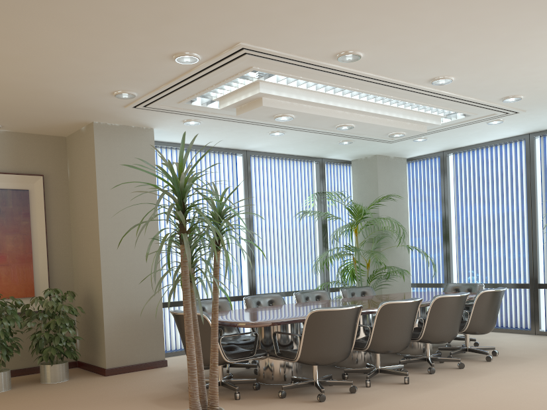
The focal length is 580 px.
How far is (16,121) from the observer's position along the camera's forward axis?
6.92 metres

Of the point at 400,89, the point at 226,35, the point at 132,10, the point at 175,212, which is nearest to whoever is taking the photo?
the point at 175,212

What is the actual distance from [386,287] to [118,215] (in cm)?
501

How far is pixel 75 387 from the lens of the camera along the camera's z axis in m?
6.23

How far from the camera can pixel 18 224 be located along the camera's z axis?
7247mm

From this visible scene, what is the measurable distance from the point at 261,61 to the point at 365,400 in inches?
123

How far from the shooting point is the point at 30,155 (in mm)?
7497

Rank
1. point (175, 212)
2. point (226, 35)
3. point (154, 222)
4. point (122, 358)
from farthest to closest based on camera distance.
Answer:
1. point (154, 222)
2. point (122, 358)
3. point (226, 35)
4. point (175, 212)

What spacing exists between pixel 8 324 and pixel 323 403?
3.48 m

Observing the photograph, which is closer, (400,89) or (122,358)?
(400,89)

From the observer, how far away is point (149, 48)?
4880 mm

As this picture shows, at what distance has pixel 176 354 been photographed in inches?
320

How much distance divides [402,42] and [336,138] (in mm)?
3742

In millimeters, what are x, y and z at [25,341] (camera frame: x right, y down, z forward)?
(-3117, 1704, 7150)

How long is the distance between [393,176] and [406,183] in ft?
1.18

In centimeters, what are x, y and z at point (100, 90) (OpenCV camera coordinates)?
(-169, -111, 590)

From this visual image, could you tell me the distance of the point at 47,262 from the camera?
24.2ft

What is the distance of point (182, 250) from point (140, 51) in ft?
7.31

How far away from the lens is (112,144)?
7205 mm

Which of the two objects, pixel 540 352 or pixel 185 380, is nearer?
pixel 185 380

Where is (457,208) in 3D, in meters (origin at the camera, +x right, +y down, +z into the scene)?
(3.15, 0.07, 10.07)

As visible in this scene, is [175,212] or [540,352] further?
[540,352]

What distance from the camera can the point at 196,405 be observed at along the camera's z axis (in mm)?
3313
